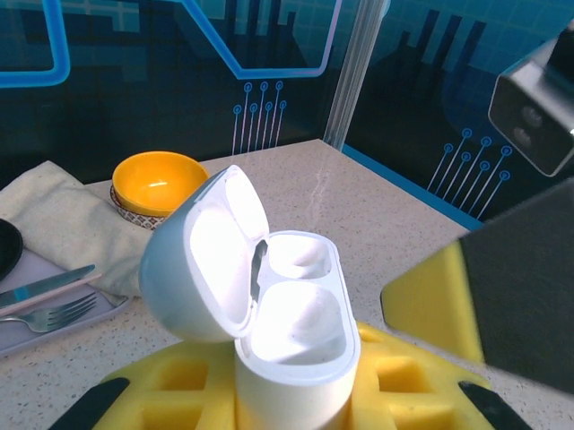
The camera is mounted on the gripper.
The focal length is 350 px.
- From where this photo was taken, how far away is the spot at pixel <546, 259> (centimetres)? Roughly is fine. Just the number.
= 9
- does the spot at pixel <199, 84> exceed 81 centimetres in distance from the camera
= No.
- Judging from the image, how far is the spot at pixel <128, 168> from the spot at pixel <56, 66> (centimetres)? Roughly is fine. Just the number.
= 15
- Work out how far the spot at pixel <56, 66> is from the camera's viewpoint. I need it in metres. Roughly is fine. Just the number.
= 0.42
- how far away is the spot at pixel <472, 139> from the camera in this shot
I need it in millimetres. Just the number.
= 627
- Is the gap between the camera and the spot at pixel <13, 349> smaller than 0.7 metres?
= Yes.
